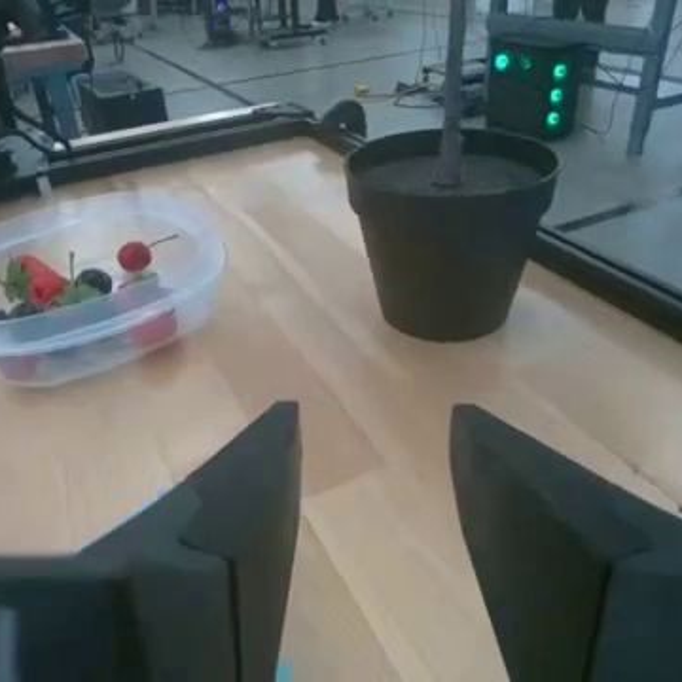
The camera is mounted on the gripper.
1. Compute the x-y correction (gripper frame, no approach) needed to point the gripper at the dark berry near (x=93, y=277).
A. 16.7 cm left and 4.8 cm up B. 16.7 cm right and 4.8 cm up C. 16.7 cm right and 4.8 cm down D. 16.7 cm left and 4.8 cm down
D
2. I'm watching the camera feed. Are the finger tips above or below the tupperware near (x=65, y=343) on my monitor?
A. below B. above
A
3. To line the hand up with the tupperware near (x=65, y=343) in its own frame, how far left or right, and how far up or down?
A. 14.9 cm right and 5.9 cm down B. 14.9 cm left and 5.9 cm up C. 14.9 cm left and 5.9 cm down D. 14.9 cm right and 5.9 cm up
C
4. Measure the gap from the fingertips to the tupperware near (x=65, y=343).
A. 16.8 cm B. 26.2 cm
B
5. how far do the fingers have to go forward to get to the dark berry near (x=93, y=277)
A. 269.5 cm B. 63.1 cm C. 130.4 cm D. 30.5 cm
D
